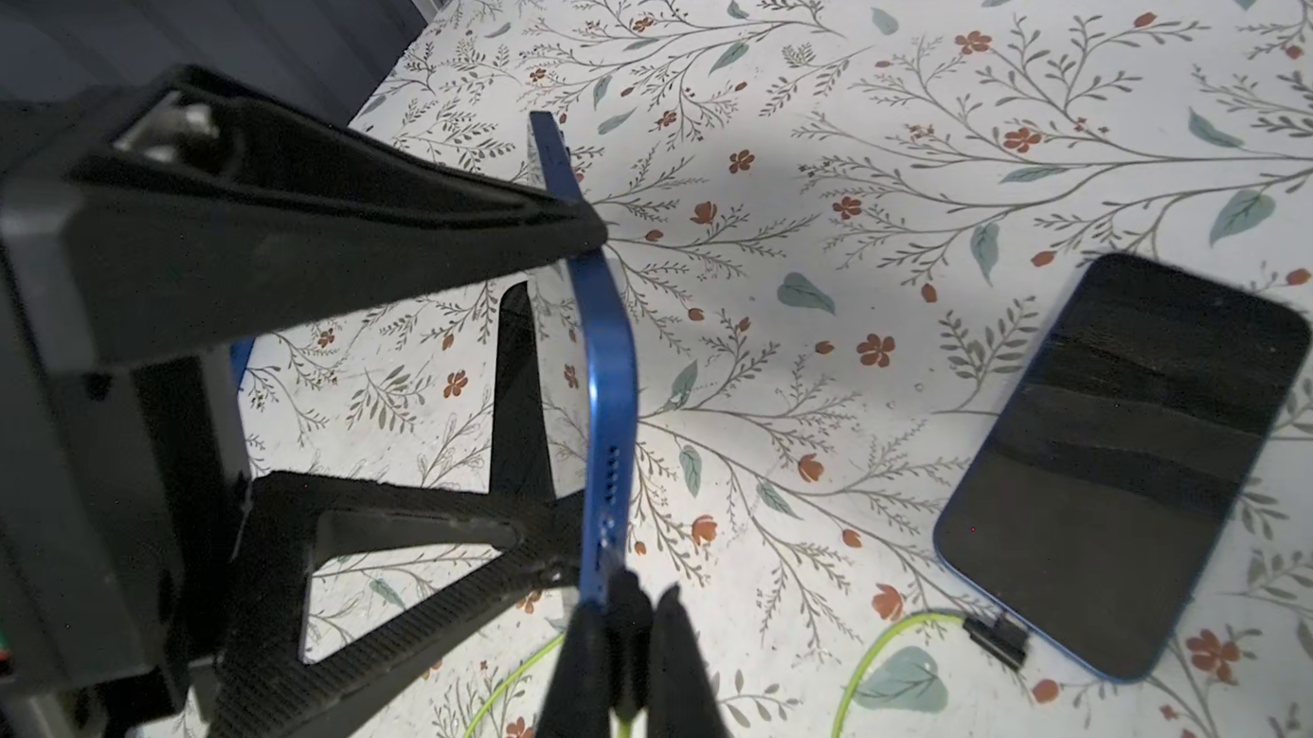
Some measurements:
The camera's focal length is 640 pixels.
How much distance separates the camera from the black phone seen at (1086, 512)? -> approx. 23.1 cm
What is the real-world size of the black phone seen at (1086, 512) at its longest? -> approx. 14.7 cm
